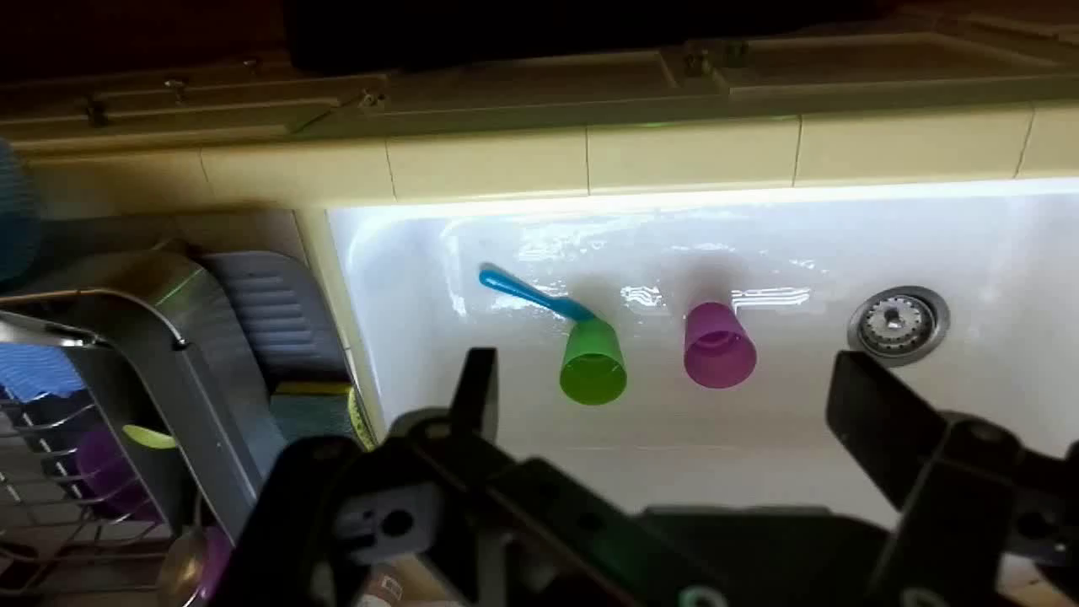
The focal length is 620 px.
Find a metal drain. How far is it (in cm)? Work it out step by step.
Location: (897, 330)
Edges: (863, 303), (937, 343)
Size in the image = sqrt((937 - 863)^2 + (343 - 303)^2) = 84 px
True size: about 10.0 cm
Distance from the camera = focal length * true size / size in the image = 620 * 10.0 / 84 = 73.8 cm
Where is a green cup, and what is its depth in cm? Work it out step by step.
Location: (593, 367)
Edges: (579, 322), (599, 404)
Size in the image = sqrt((599 - 579)^2 + (404 - 322)^2) = 84 px
True size: about 10.0 cm
Distance from the camera = focal length * true size / size in the image = 620 * 10.0 / 84 = 73.8 cm
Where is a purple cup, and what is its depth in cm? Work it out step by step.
Location: (721, 352)
Edges: (684, 345), (753, 345)
Size in the image = 753 - 684 = 69 px
True size: about 6.9 cm
Distance from the camera = focal length * true size / size in the image = 620 * 6.9 / 69 = 62.0 cm
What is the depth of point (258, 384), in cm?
53.5
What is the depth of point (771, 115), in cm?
44.7
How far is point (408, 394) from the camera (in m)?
0.693
